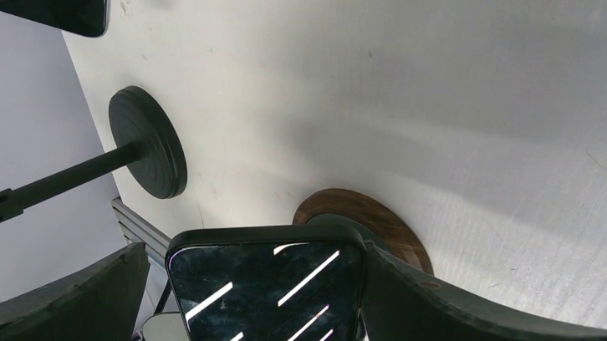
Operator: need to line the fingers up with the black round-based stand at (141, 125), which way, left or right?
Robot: Left for the black round-based stand at (141, 125).
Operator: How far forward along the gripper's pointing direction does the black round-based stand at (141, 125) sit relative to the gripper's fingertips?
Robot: Roughly 174 millimetres ahead of the tips.
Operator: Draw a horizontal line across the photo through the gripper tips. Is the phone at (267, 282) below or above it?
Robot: In the photo, the phone at (267, 282) is below the gripper tips.
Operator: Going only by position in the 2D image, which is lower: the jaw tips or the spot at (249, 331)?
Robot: The spot at (249, 331) is lower in the 2D image.
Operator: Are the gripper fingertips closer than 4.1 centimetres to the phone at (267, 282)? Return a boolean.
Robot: True
